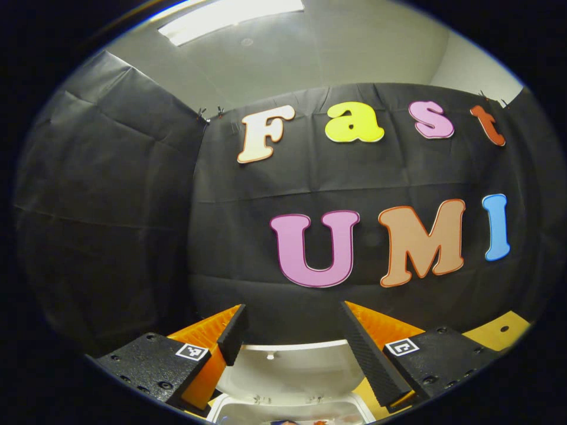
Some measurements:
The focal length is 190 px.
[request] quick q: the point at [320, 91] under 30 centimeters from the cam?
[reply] No.
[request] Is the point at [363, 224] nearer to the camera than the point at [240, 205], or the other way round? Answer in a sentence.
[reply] That's the point at [363, 224].
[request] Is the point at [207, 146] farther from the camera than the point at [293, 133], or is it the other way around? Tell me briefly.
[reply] The point at [207, 146], I'd say.
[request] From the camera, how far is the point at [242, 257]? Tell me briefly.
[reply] Approximately 72.1 centimeters.
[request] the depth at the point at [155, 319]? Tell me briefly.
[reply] Somewhere near 43.4 centimeters.
